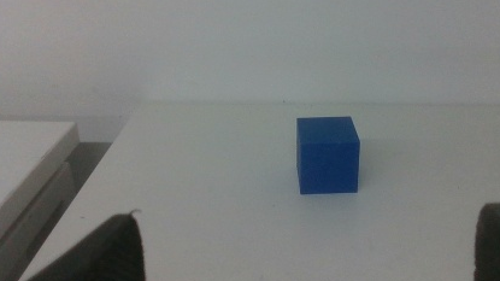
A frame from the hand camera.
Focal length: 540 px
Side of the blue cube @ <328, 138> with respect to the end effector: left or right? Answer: Right.
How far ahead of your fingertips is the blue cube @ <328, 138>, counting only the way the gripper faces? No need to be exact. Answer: Approx. 31 cm.
